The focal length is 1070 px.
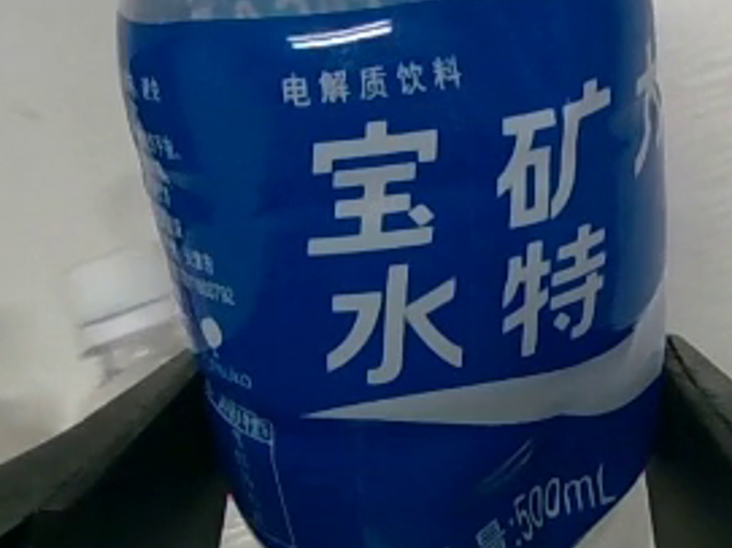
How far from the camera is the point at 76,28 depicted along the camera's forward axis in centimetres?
31.5

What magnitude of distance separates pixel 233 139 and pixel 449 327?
27 mm

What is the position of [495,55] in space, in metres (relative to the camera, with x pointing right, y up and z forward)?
(0.012, 0.019, 0.094)

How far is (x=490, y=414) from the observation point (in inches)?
4.22

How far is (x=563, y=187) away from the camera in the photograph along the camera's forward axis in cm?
10.0

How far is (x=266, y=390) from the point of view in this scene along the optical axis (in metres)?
0.111

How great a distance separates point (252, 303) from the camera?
10.7 centimetres

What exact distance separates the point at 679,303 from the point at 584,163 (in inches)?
7.38

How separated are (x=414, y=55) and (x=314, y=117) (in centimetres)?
1.1

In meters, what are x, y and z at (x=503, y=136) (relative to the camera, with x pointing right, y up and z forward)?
(0.013, 0.013, 0.096)

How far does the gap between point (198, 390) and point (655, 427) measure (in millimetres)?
54

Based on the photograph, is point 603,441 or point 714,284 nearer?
point 603,441

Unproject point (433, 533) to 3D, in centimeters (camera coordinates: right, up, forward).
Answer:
(0.7, -2.7, 11.3)

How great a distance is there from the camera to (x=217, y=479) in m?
0.133

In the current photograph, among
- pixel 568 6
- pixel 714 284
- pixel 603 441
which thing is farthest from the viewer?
pixel 714 284

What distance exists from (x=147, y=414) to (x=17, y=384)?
0.772 feet

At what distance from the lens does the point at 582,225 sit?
103mm

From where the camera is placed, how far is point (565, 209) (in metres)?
0.101

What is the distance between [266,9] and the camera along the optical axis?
9.6 cm

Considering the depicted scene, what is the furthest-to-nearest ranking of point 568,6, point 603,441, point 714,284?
point 714,284, point 603,441, point 568,6

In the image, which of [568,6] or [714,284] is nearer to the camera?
[568,6]

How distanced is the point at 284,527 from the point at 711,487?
0.047m
